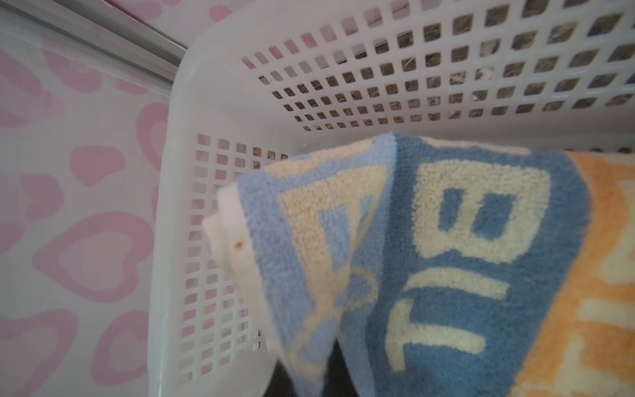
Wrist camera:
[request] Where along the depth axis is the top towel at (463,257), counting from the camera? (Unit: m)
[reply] The depth is 0.085 m.
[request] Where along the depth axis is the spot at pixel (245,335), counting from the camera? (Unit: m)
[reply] The depth is 0.188 m.
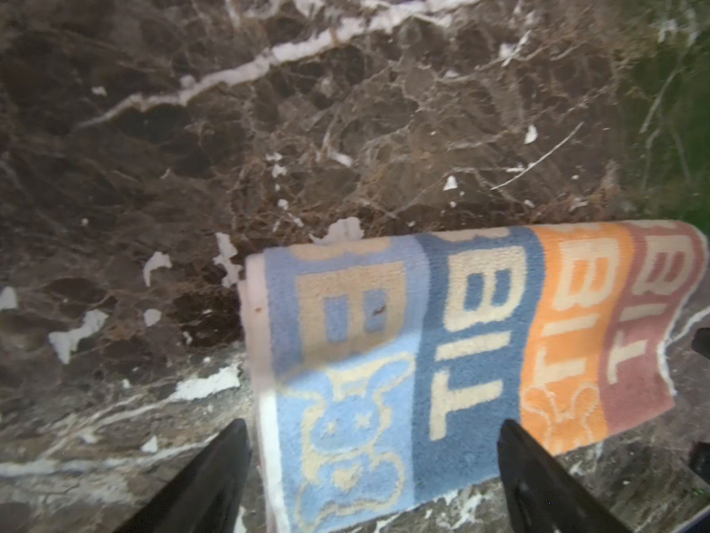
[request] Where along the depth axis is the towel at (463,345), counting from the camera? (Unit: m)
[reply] The depth is 0.135 m.
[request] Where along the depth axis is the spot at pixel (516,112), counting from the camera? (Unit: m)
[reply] The depth is 0.145 m.
